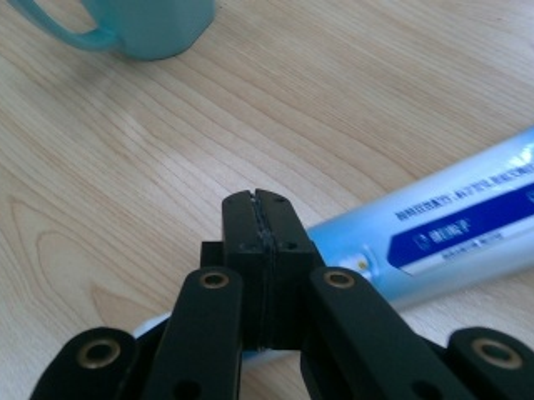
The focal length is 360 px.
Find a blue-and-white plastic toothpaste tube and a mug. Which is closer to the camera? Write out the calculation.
Blue-and-white plastic toothpaste tube: pixel (476, 224), depth ≈ 12.5 cm
Mug: pixel (149, 29), depth ≈ 19.5 cm
Comparison: 12.5 < 19.5
Answer: blue-and-white plastic toothpaste tube
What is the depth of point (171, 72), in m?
0.211
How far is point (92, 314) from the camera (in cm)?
16.1
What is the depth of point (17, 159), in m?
0.202
